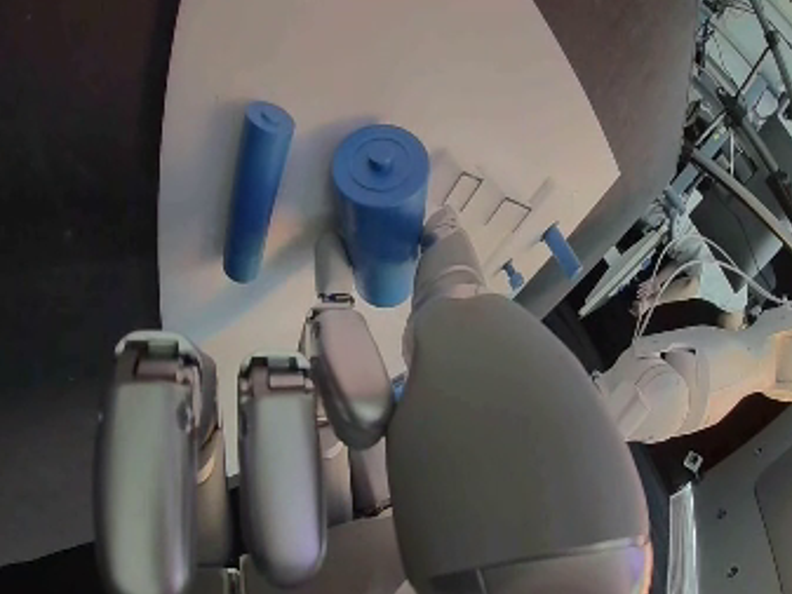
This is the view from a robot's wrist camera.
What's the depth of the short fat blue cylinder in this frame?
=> 9.3 cm.
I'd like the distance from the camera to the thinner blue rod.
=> 8.2 cm.
